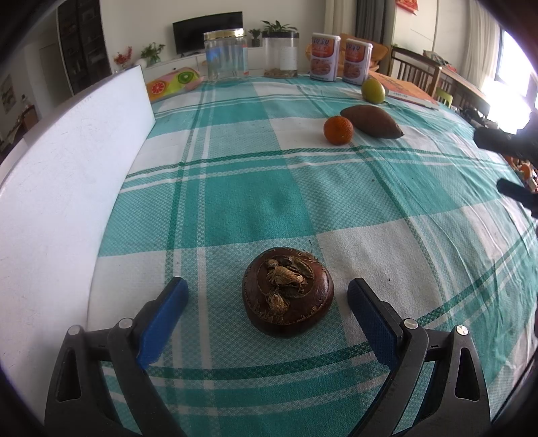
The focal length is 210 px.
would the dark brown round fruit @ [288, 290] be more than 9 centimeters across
nope

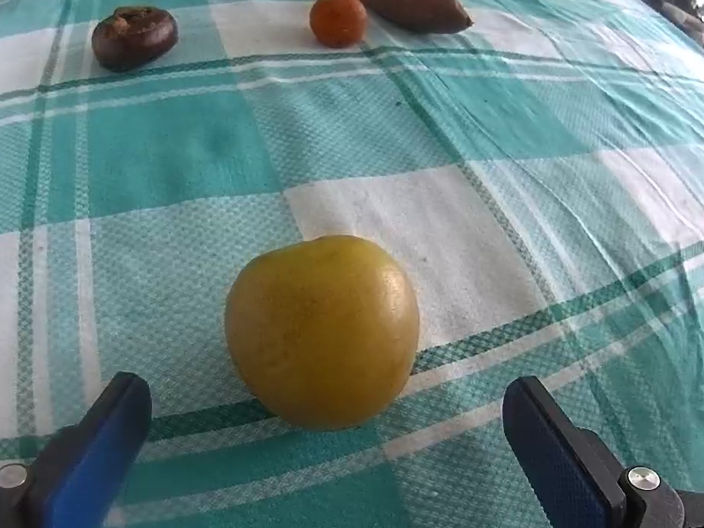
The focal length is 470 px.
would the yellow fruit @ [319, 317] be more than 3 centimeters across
yep

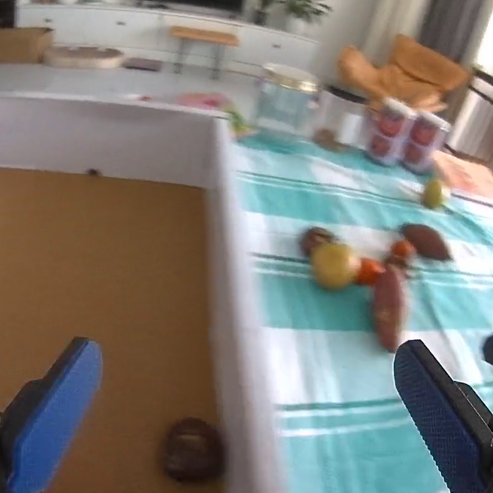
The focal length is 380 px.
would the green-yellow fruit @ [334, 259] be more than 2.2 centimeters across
yep

